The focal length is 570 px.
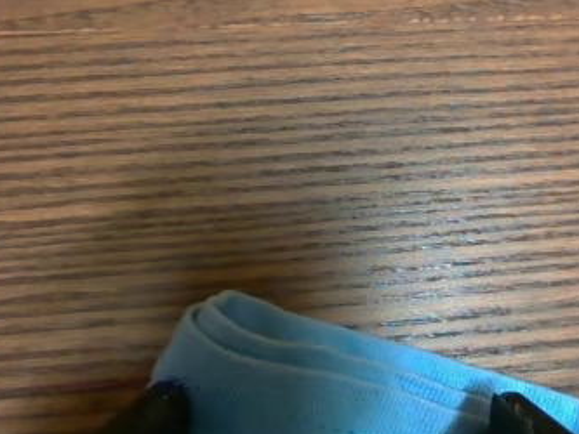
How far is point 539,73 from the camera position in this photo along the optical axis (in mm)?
111

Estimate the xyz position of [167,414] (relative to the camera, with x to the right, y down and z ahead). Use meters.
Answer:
(-0.018, 0.030, 0.087)

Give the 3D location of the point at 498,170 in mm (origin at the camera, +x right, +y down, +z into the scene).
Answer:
(41, -9, 109)

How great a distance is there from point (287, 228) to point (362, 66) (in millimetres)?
36

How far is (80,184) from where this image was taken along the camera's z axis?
0.361 feet

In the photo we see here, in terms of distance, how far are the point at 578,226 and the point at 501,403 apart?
0.134 feet

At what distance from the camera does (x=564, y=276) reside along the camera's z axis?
0.343ft

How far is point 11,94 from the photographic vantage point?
11.4cm

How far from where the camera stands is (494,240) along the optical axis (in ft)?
0.348

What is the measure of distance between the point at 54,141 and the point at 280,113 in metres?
0.043

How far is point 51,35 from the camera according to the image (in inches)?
4.55

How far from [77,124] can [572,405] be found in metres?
0.108

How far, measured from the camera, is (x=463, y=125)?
11.1 centimetres

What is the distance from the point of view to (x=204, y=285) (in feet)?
0.349

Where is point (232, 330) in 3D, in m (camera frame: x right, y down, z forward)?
(-0.010, 0.020, 0.099)

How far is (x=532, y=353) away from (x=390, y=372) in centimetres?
2.9

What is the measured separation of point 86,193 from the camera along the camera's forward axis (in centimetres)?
11.0

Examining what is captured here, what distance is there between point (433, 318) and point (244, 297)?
3.5 centimetres
